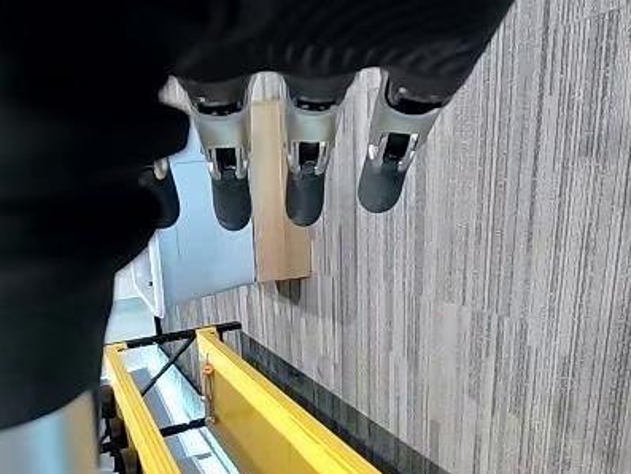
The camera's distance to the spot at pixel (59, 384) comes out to 5.8 centimeters.
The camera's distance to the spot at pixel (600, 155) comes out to 61.5 centimeters.
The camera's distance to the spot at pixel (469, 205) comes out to 79.0 centimeters.
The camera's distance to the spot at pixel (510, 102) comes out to 71.6 centimeters.
